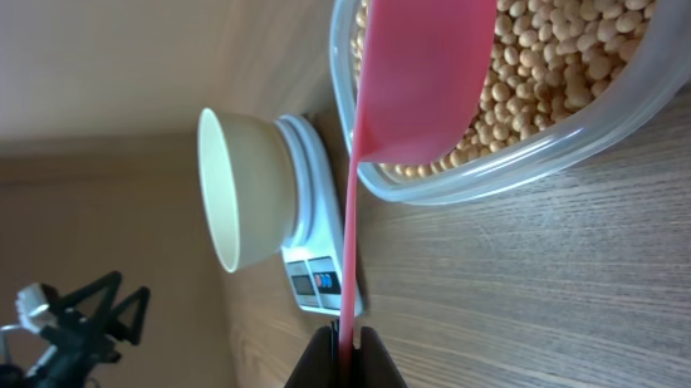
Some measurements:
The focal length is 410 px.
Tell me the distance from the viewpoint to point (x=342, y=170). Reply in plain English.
From the viewpoint of this photo, point (x=342, y=170) is 38.9 cm away.

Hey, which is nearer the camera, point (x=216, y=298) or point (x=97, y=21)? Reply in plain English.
From the camera's viewpoint, the closer of point (x=216, y=298) and point (x=97, y=21) is point (x=97, y=21).

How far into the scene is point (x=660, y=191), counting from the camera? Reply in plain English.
Measured from the camera, point (x=660, y=191) is 15.6 cm away.

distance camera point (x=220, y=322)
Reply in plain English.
Relative to the camera, point (x=220, y=322) sits at a depth of 114.0 cm.

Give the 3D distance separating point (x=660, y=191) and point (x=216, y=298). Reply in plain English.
From point (x=660, y=191) to point (x=216, y=298) it is 114.4 cm.

